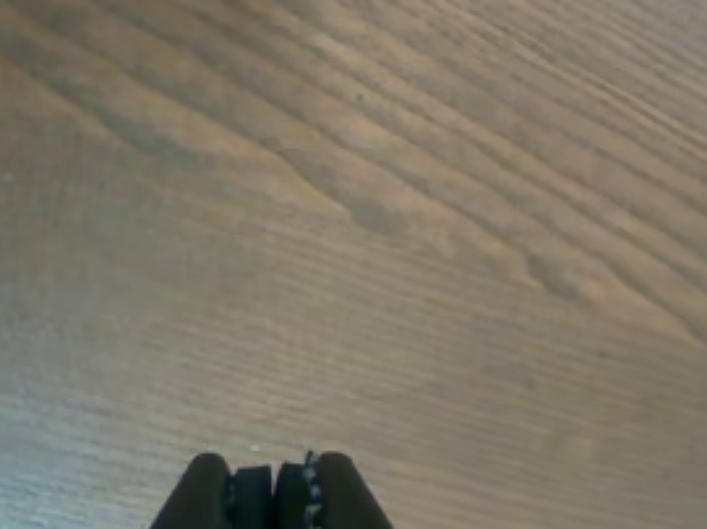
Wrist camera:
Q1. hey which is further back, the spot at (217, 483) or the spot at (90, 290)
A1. the spot at (90, 290)

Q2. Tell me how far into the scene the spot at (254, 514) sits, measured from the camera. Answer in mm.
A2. 87 mm

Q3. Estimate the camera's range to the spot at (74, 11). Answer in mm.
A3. 254 mm

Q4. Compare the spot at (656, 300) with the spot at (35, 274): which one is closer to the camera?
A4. the spot at (35, 274)

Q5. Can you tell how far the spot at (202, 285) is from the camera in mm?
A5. 277 mm

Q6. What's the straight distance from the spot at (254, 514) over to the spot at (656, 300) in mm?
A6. 321 mm

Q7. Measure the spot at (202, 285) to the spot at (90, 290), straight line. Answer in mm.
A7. 37 mm

